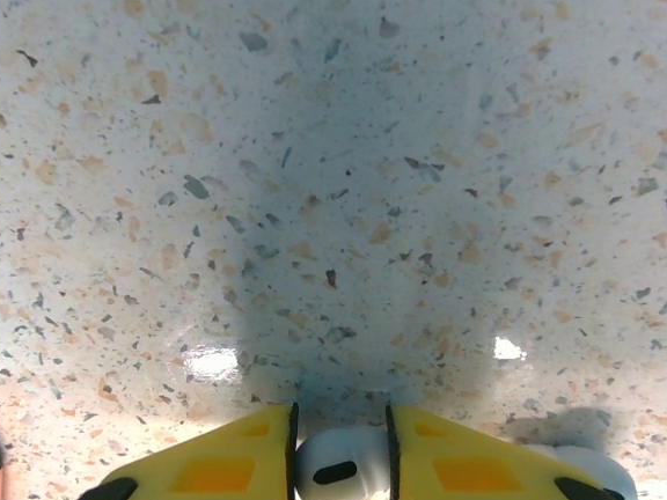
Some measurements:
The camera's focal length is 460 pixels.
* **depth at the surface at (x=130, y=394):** 9.7cm
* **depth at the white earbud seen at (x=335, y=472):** 7.9cm
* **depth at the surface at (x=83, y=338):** 9.4cm
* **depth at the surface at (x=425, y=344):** 8.8cm
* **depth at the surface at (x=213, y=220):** 8.3cm
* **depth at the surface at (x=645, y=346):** 8.4cm
